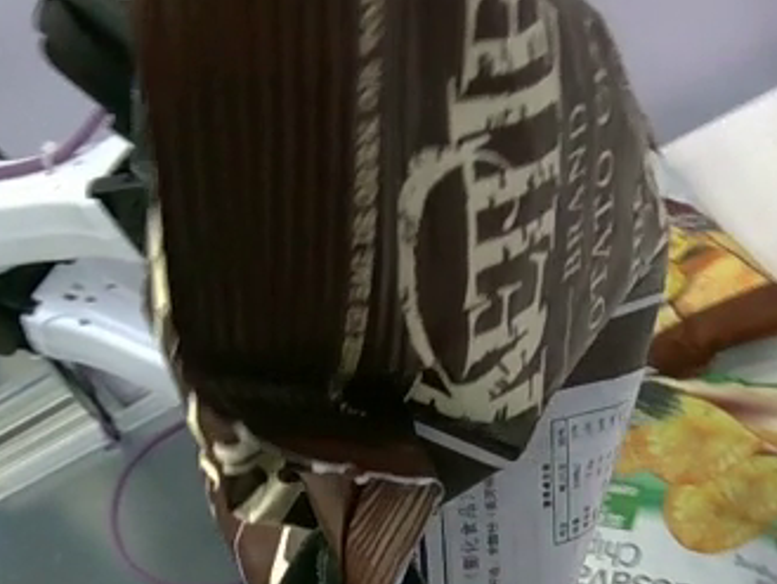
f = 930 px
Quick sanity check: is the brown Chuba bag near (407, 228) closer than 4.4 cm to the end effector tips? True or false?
false
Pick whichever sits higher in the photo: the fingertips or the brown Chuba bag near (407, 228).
the brown Chuba bag near (407, 228)
